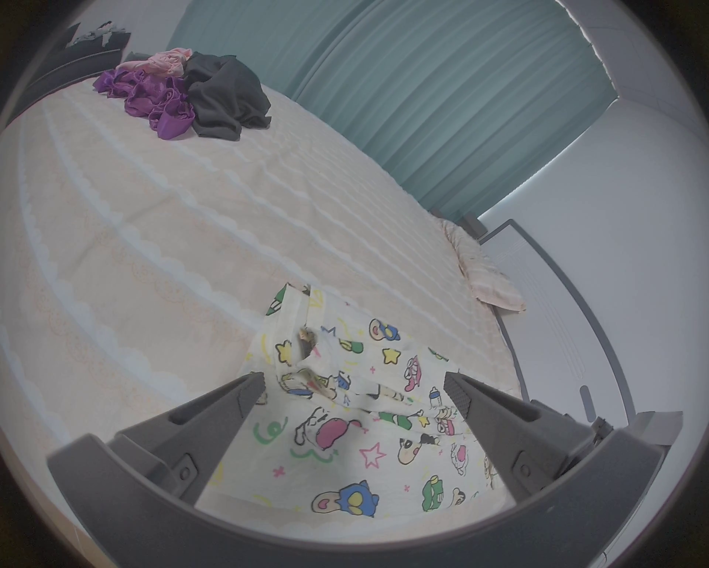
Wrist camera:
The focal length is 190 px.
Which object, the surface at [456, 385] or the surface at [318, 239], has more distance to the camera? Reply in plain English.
The surface at [318, 239] is further away.
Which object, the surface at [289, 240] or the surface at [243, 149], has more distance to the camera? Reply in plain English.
The surface at [243, 149] is further away.
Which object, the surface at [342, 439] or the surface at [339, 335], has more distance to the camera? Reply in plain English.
The surface at [339, 335] is further away.
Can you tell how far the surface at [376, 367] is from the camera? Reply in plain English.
About 20.9 centimeters.
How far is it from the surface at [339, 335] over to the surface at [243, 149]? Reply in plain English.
Around 35.5 centimeters, point to point.
